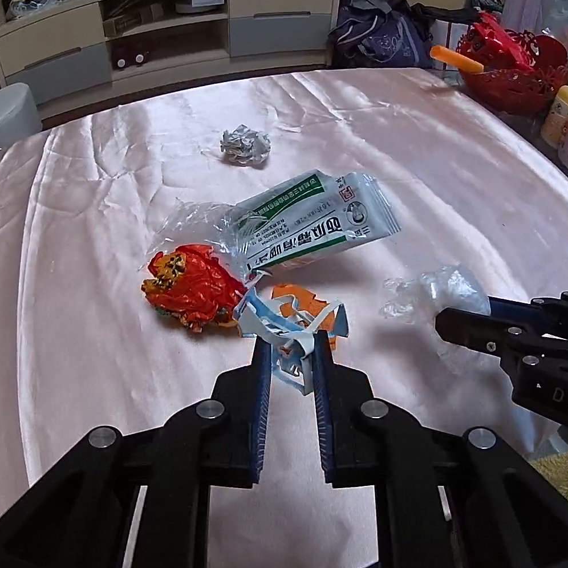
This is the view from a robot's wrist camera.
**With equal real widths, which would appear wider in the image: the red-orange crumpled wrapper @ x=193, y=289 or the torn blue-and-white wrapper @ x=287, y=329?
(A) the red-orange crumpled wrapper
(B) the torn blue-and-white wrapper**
(B)

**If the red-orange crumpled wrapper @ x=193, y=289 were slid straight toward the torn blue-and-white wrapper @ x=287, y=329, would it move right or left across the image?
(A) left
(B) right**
(B)

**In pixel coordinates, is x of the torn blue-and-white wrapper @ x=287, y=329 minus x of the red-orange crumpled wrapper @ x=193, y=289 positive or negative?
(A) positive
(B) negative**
(A)

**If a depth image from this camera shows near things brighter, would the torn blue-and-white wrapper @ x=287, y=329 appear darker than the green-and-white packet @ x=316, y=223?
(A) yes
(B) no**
(B)

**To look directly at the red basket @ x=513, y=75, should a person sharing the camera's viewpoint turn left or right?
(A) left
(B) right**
(B)

